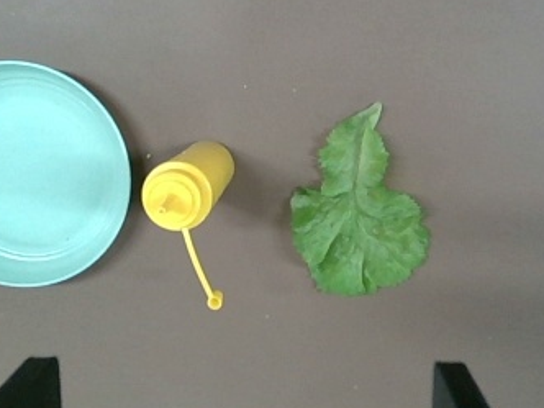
Prompt: Tell me if pixel (484, 335) is beyond 40 cm from the camera.
Response: yes

Prompt: Please report the distance between the lens and pixel (31, 397).
Response: 14.0 cm

Prompt: camera to pixel (459, 249) distance pls
Response: 57.0 cm

Prompt: What's the spatial distance between pixel (484, 335) and pixel (130, 89)?
Response: 38.9 cm

Prompt: Tell me the distance from the viewpoint to pixel (130, 89).
Response: 55.3 cm

Prompt: From where this photo was taken, how far away is pixel (344, 266)?
Response: 56.9 cm

